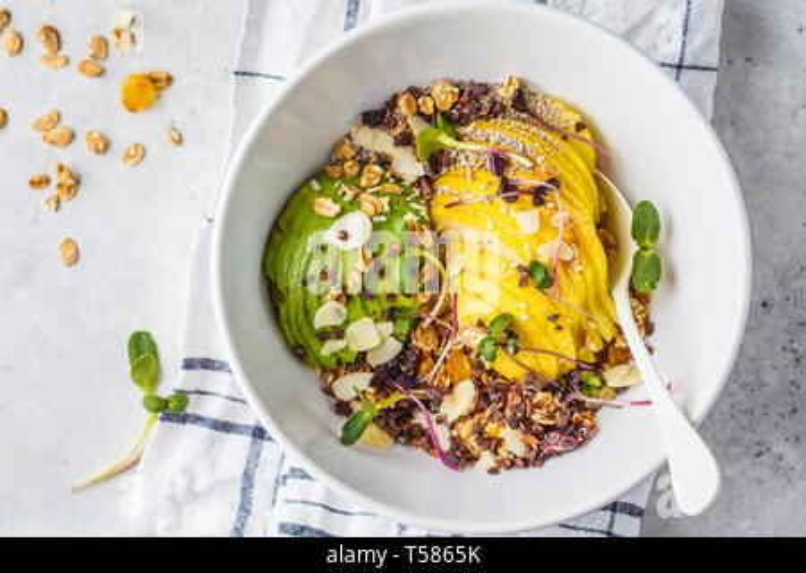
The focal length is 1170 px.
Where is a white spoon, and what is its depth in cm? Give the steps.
Location: (670, 419)
Opposite edges: (599, 172), (699, 513)
Size in pixels = sqrt((699 - 599)^2 + (513 - 172)^2) = 355 px
Actual size ≈ 10.2 cm
Depth = focal length * actual size / size in pixels = 1170 * 10.2 / 355 = 33.6 cm
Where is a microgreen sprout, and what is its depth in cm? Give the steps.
Location: (151, 401)
Opposite edges: (119, 473), (153, 339)
Size in pixels = sqrt((153 - 119)^2 + (473 - 339)^2) = 138 px
Actual size ≈ 4.9 cm
Depth = focal length * actual size / size in pixels = 1170 * 4.9 / 138 = 41.5 cm
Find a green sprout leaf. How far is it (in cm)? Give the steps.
Location: (144, 360)
Opposite edges: (140, 332), (147, 394)
Size in pixels = sqrt((147 - 140)^2 + (394 - 332)^2) = 62 px
Actual size ≈ 2.3 cm
Depth = focal length * actual size / size in pixels = 1170 * 2.3 / 62 = 43.4 cm
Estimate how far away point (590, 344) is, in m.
0.361
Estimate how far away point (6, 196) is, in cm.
42.8
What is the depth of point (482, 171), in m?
0.353
